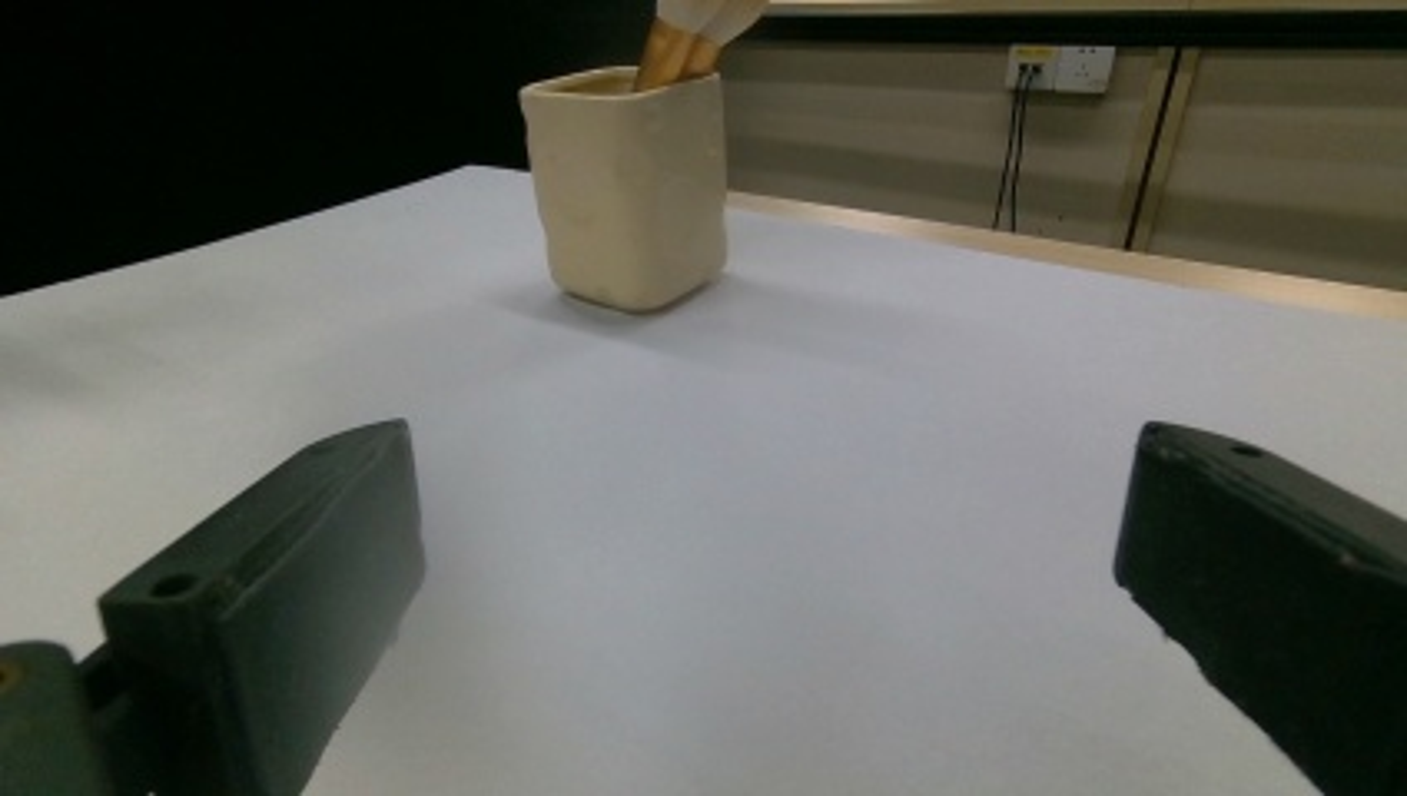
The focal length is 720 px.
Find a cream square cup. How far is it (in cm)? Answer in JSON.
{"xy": [628, 157], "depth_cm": 32.9}
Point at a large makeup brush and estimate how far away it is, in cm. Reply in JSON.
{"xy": [658, 71], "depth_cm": 34.8}
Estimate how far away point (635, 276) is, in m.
0.36
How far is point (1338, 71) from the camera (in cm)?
109.3
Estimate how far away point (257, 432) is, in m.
0.30
